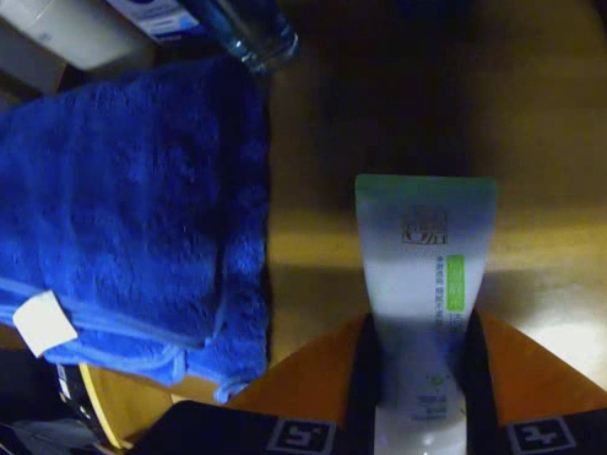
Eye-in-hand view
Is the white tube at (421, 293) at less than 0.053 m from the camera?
Nope
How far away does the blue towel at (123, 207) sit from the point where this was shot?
0.161 m
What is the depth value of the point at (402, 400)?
0.120 m
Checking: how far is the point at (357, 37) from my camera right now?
0.194 m
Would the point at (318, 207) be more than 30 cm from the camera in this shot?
Nope
